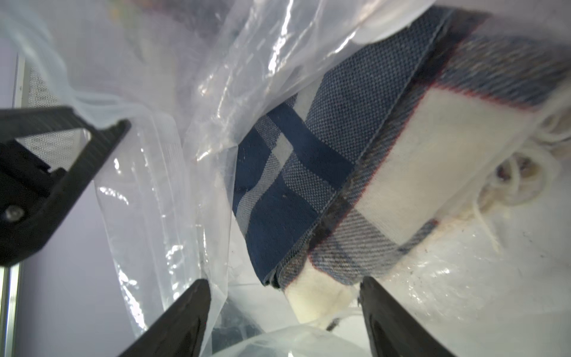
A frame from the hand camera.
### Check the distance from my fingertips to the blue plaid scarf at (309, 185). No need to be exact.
The blue plaid scarf at (309, 185) is 3 inches away.

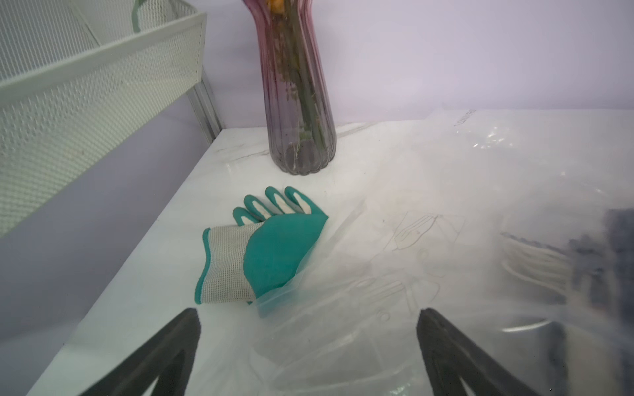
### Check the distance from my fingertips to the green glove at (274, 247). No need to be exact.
The green glove at (274, 247) is 5 inches away.

